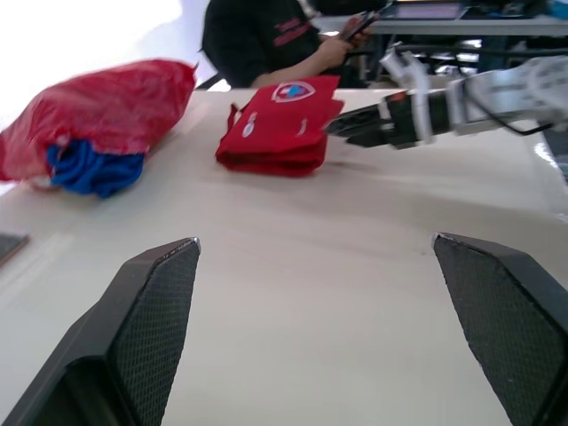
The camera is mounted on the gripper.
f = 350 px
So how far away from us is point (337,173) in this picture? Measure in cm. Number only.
46.3
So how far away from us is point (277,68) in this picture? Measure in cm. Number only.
100.8
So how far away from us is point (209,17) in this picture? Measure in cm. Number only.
95.1
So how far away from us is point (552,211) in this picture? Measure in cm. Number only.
37.0
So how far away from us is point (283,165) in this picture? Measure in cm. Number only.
48.6
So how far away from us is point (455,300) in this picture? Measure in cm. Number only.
9.3
